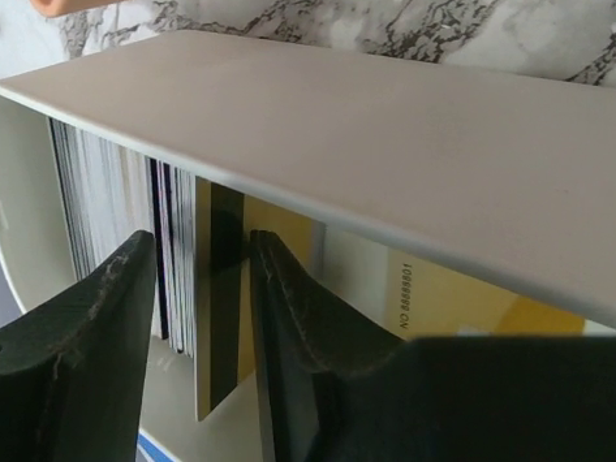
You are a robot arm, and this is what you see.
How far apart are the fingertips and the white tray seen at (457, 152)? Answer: Around 2.8 inches to the white tray seen at (457, 152).
